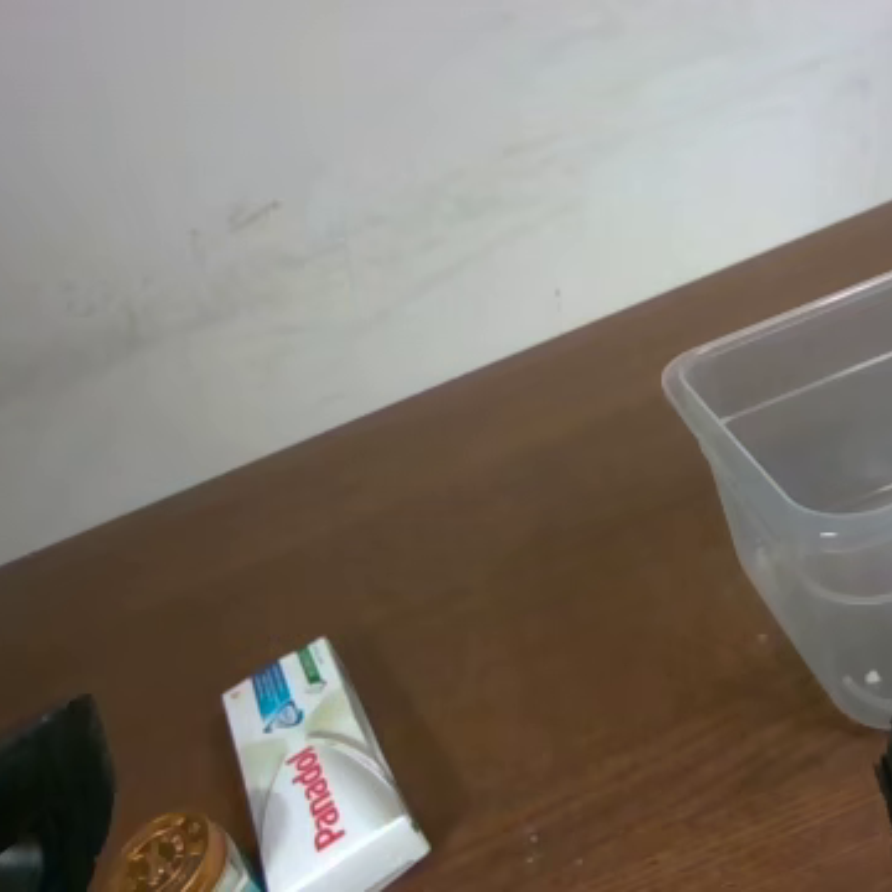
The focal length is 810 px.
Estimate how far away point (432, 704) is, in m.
0.35
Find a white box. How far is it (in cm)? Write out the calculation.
Position in the image: (335, 826)
Edges: (252, 810), (377, 750)
Apparent size = √((377 - 252)² + (810 - 750)²) = 139 px
Actual size ≈ 4.9 cm
Distance from the camera = focal length × actual size / apparent size = 810 × 4.9 / 139 = 28.6 cm
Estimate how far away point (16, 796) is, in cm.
7.7
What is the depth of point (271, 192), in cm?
56.0
